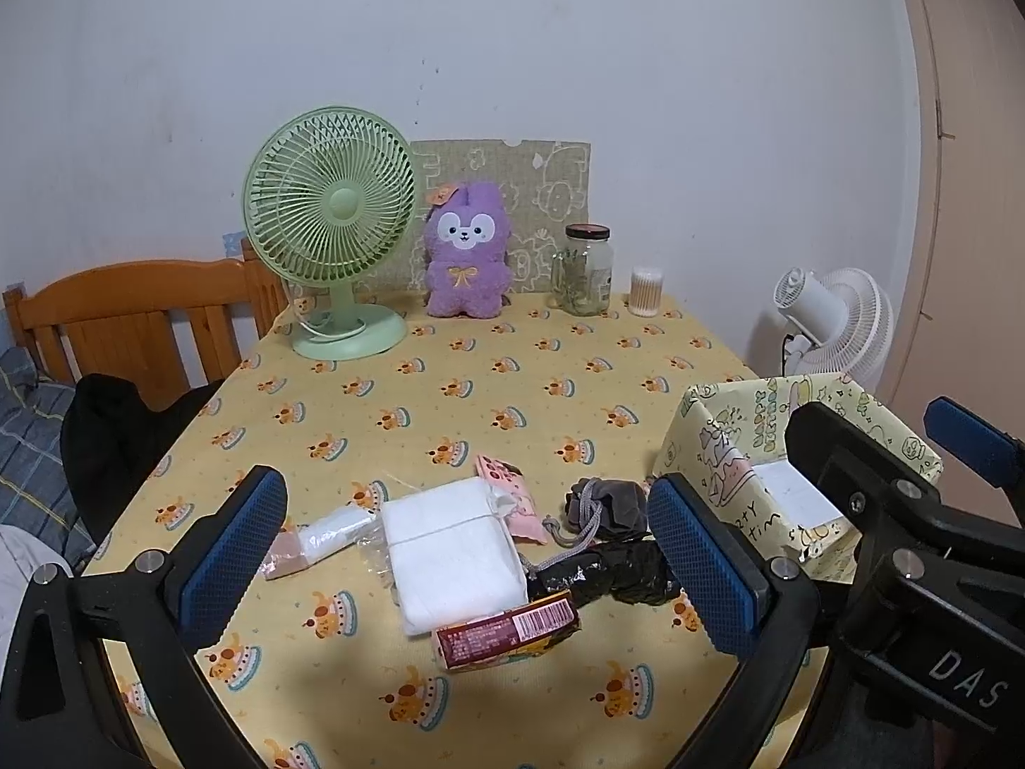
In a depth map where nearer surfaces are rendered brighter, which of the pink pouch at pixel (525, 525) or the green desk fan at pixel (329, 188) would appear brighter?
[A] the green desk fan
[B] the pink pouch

[B] the pink pouch

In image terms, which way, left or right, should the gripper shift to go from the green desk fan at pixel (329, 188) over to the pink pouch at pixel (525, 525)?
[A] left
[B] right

[B] right

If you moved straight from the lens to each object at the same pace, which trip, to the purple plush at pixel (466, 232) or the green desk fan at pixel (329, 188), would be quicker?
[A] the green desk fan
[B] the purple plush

[A] the green desk fan

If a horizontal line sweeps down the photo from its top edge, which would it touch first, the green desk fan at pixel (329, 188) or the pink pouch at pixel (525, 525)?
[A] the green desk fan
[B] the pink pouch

[A] the green desk fan

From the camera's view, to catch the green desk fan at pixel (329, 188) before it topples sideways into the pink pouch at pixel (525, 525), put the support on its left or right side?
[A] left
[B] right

[B] right

